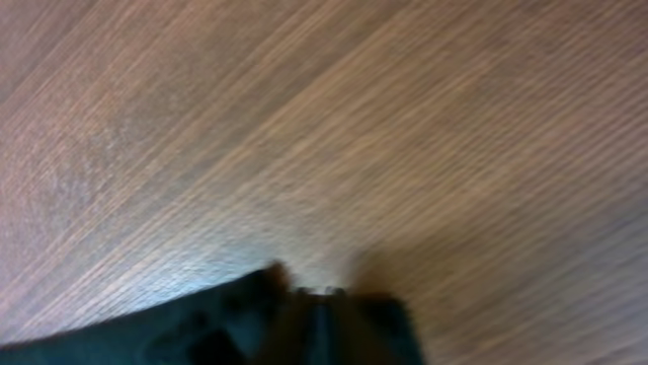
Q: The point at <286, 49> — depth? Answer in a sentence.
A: Its depth is about 126 mm.
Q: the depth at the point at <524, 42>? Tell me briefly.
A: About 95 mm from the camera.
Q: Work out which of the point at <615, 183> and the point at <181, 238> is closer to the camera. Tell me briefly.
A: The point at <615, 183>, I think.
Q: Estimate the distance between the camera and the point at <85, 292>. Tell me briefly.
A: 154 mm from the camera.
